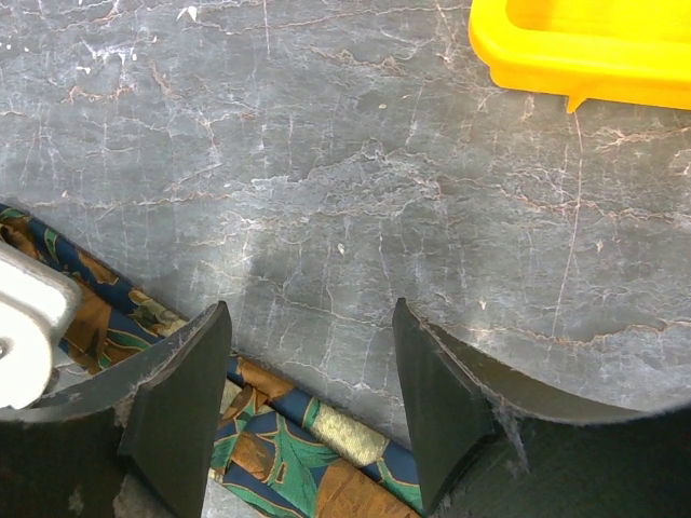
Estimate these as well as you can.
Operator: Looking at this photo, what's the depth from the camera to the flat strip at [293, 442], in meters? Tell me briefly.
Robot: The depth of the flat strip at [293, 442] is 0.227 meters.
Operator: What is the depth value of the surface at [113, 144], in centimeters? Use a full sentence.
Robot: The estimated depth of the surface at [113, 144] from the camera is 26.0 centimeters.
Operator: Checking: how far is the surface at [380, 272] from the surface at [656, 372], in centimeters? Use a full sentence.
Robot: The straight-line distance between the surface at [380, 272] and the surface at [656, 372] is 12.9 centimeters.
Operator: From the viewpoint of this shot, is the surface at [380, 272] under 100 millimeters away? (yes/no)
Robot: no
